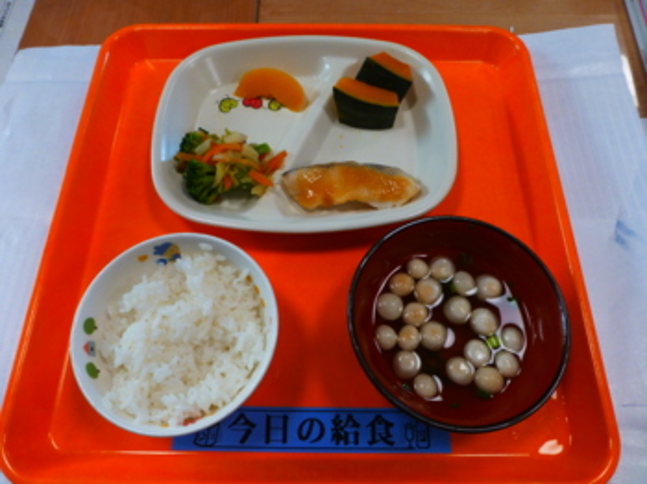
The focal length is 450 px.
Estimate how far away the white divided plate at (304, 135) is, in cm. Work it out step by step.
Opposite edges: (151, 136), (456, 136)
True size ≈ 23.0 cm
Size in the image = 456 − 151 = 305 px
Distance = focal length × true size / size in the image = 450 × 23.0 / 305 = 33.9 cm
